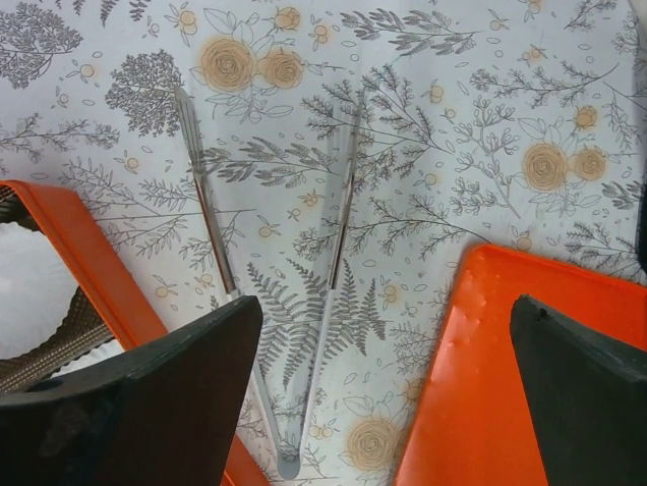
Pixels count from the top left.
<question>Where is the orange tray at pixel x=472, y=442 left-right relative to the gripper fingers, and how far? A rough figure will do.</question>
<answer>My estimate is 73 millimeters right.</answer>
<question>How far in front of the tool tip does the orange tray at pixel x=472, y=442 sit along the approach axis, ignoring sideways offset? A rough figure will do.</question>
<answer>Approximately 28 millimeters.</answer>
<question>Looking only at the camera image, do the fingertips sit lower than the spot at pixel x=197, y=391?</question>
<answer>No.</answer>
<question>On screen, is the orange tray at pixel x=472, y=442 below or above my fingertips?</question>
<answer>The orange tray at pixel x=472, y=442 appears below the fingertips in the 2D image.</answer>
